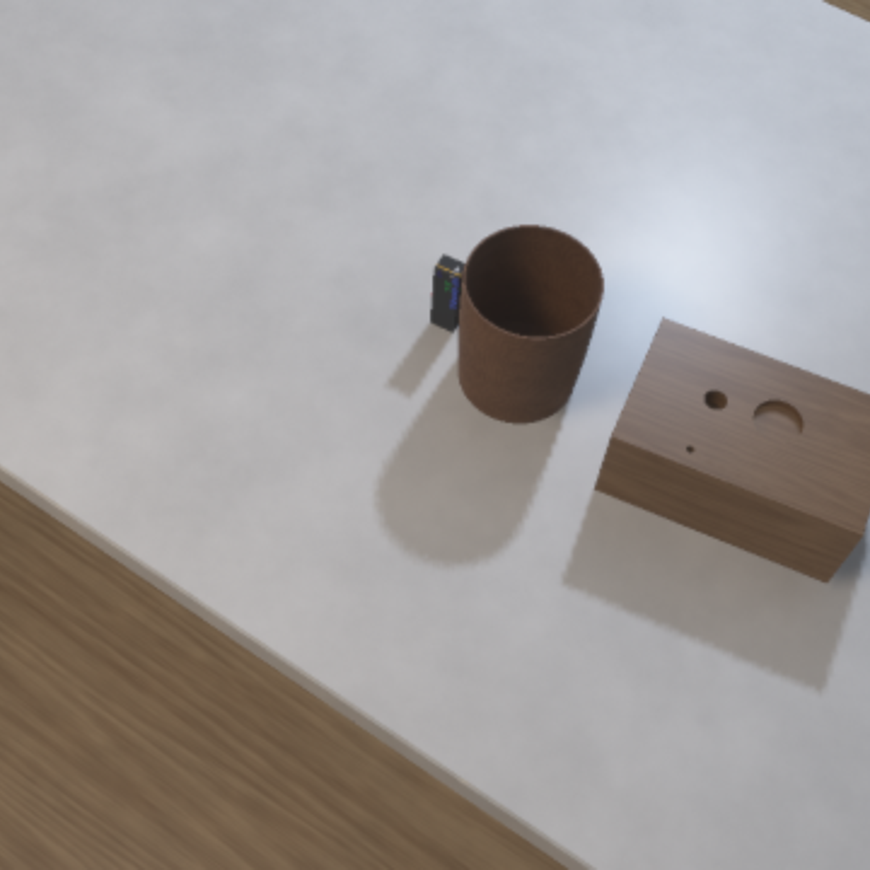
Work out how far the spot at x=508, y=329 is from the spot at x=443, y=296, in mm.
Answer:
58
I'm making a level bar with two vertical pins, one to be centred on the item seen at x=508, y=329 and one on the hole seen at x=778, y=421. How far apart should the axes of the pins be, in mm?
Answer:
170
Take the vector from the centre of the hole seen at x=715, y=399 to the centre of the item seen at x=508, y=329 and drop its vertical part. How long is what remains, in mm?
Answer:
131
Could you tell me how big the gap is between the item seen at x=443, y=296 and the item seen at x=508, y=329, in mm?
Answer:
10
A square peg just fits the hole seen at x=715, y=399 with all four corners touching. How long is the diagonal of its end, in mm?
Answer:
15
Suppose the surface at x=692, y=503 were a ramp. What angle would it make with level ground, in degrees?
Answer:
90
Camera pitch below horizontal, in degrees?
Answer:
60
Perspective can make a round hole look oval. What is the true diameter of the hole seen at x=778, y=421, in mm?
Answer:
31
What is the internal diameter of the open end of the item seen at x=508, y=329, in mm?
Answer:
85
